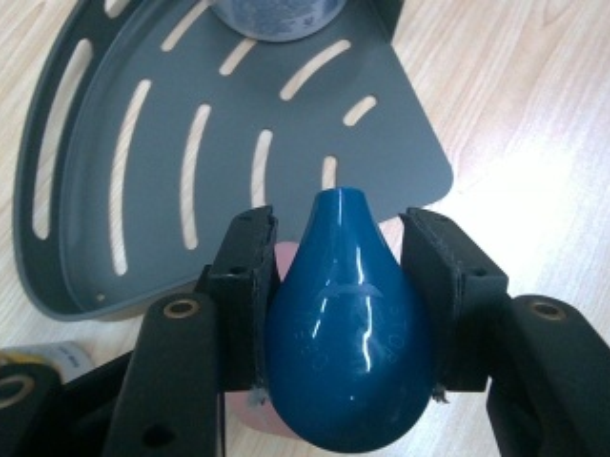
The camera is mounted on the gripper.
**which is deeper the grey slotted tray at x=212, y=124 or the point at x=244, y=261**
the grey slotted tray at x=212, y=124

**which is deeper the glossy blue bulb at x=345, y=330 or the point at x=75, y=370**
the point at x=75, y=370

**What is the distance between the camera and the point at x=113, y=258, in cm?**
22.6 centimetres

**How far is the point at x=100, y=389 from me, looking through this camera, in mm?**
67 millimetres

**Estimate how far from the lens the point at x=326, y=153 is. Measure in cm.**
23.9 centimetres

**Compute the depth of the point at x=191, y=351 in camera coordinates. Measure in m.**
0.062 metres

